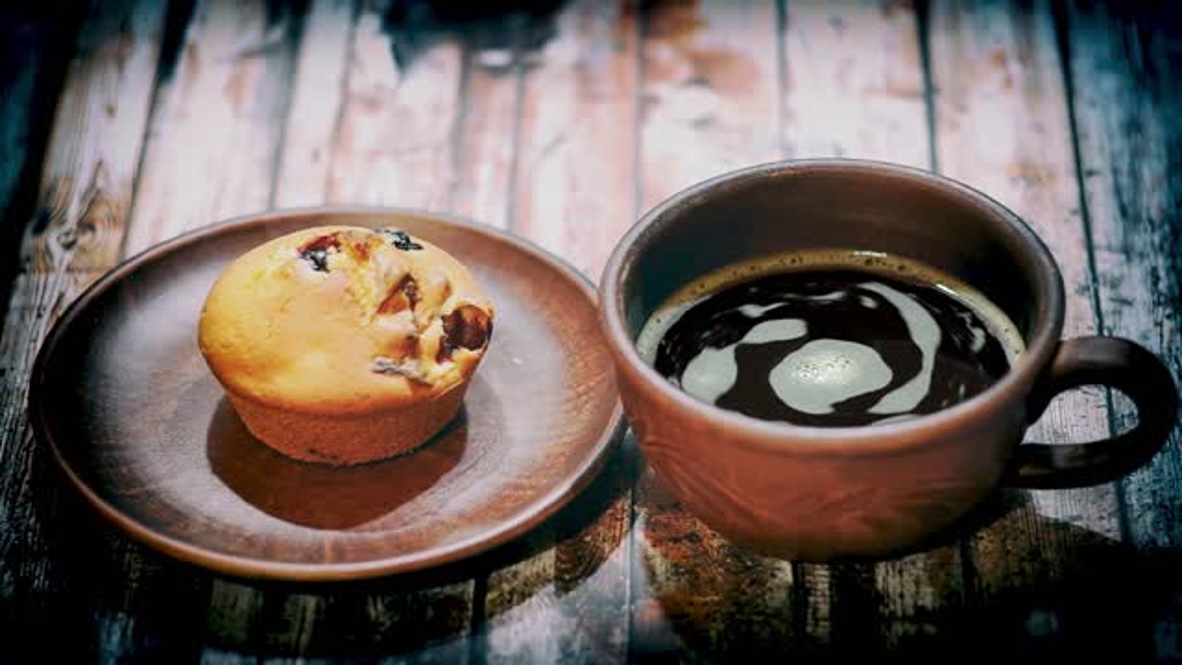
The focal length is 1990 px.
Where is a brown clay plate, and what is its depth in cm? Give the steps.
Location: (296, 508)
Edge pixels: (36, 420), (617, 414)
Apparent span = sqrt((617 - 36)**2 + (420 - 414)**2) = 581 px
Physical span ~ 14.5 cm
Distance from the camera = focal length * physical span / apparent span = 1990 * 14.5 / 581 = 49.7 cm
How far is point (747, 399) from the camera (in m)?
0.47
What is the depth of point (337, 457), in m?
0.49
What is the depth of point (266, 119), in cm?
63.4
